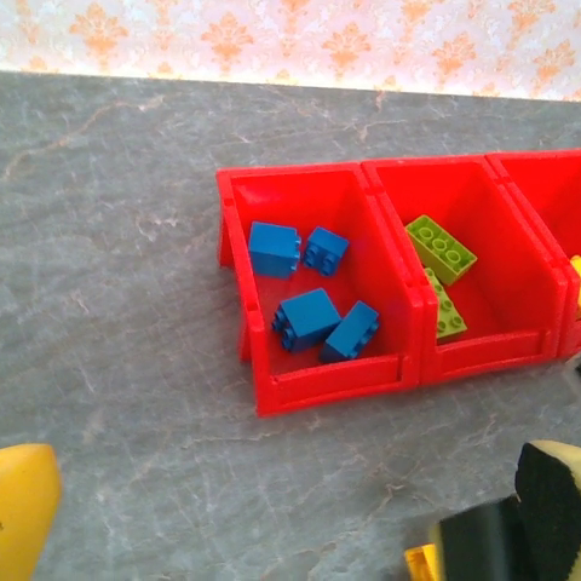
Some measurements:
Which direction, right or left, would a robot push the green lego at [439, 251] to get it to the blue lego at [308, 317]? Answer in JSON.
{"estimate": "left"}
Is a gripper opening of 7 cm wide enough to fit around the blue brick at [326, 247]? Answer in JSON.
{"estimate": true}
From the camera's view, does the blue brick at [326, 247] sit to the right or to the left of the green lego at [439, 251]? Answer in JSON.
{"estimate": "left"}
